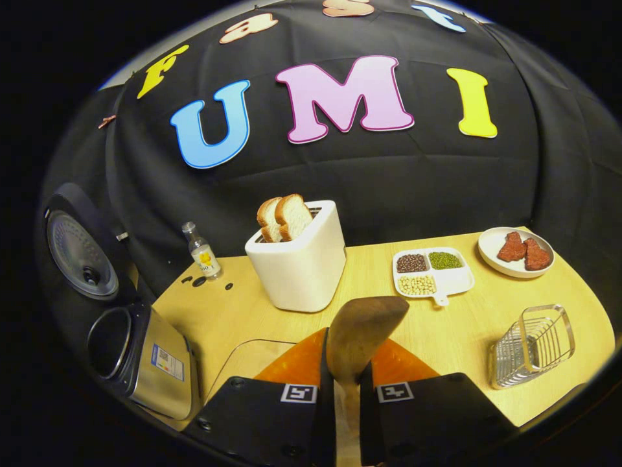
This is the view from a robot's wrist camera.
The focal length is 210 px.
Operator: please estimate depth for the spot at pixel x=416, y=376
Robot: 2.6 in
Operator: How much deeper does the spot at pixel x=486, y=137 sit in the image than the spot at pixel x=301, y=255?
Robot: 3.9 in
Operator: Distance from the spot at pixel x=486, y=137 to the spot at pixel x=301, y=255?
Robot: 27.6 in
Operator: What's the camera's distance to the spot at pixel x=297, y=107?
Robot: 18.6 in
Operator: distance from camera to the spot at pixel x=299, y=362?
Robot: 3.5 in
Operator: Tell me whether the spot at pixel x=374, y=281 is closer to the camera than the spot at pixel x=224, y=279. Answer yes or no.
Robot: yes
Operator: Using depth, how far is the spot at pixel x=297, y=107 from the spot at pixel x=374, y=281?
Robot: 21.3 in
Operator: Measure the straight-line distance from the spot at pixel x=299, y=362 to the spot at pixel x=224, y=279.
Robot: 21.5 in
